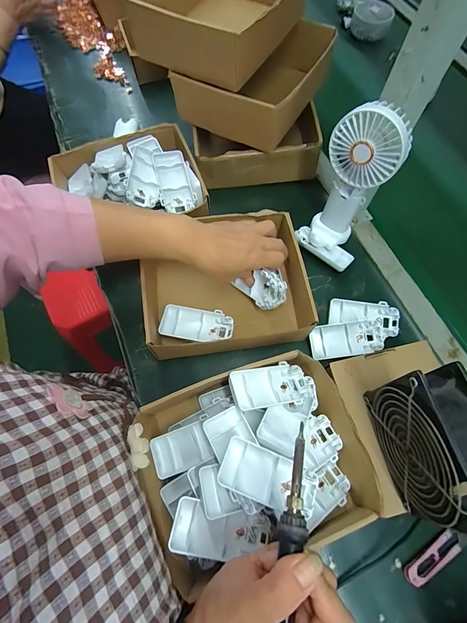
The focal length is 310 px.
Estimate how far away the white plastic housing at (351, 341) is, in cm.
42.5
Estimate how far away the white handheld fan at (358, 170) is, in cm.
41.1
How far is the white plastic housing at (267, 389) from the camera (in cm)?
35.3
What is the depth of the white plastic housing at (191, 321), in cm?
41.9
